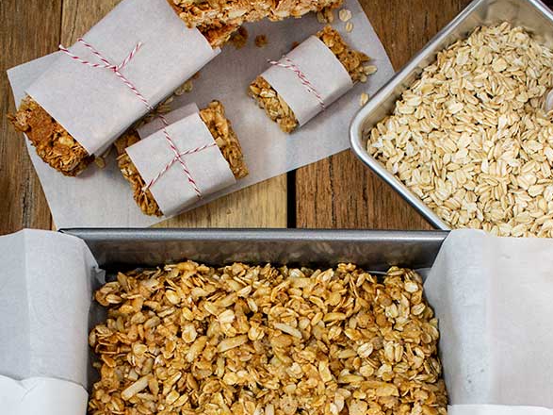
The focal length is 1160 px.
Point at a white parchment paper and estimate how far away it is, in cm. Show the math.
Position in the image: (240, 110)
Opposite edges: (45, 192), (384, 54)
Span in the image = sqrt((384 - 45)^2 + (192 - 54)^2) = 366 px
Actual span ≈ 22.5 cm
Depth = focal length * actual span / span in the image = 1160 * 22.5 / 366 = 71.3 cm
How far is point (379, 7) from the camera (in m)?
0.72
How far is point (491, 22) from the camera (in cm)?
69.4
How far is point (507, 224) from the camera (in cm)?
66.1
